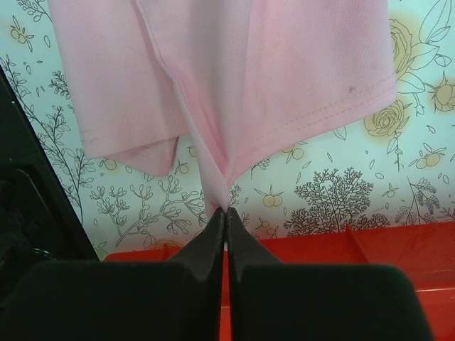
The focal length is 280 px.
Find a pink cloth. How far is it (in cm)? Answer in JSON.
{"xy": [254, 76], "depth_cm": 16.7}
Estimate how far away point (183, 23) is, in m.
0.156
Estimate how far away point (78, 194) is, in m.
0.220
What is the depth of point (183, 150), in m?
0.201
